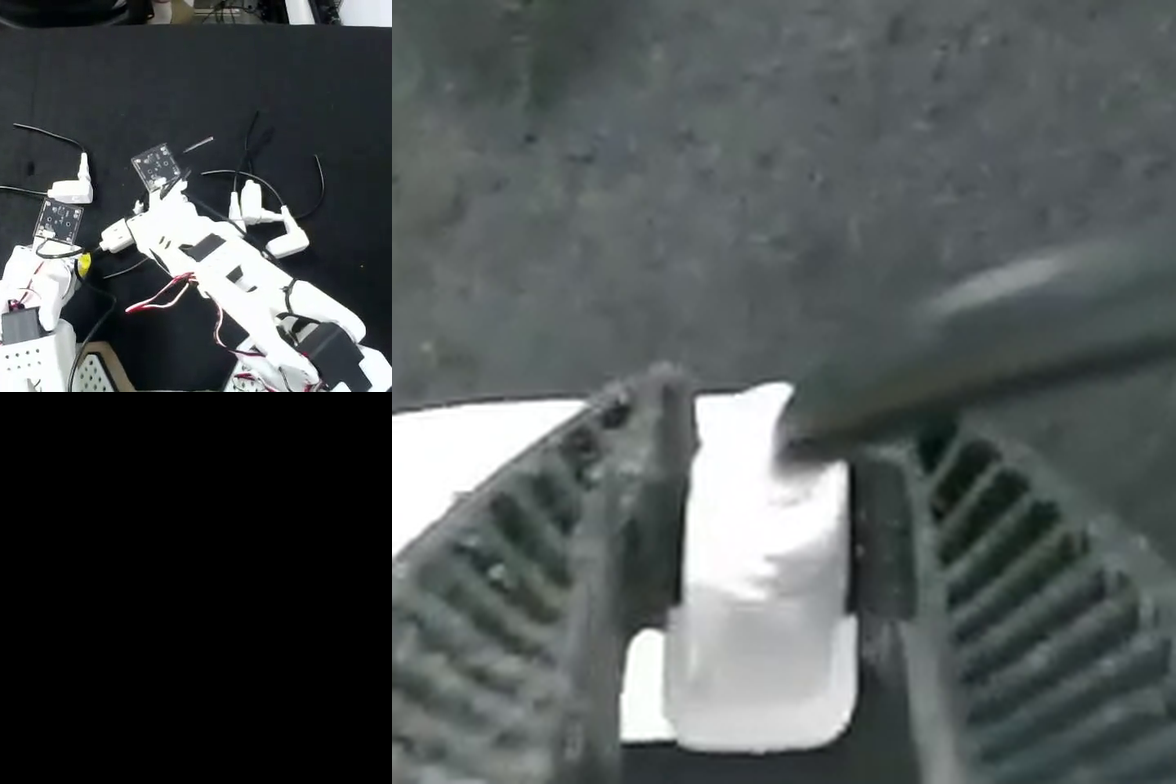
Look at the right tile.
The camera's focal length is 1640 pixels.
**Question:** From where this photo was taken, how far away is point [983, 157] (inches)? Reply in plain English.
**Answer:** The distance between the lens and point [983, 157] is 6.6in.

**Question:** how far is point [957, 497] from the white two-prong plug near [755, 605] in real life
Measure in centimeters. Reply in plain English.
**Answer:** distance from the white two-prong plug near [755, 605] to point [957, 497] is roughly 1.8cm

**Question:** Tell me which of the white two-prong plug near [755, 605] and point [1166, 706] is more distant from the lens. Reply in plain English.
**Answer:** Between the white two-prong plug near [755, 605] and point [1166, 706], the one lying at greater depth is the white two-prong plug near [755, 605].

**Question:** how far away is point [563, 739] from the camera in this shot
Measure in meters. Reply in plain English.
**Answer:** The depth of point [563, 739] is 0.096m.

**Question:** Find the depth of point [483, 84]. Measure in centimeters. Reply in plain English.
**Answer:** Looking through the camera, point [483, 84] is about 18.0cm away.

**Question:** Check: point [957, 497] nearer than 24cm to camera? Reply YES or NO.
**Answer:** YES

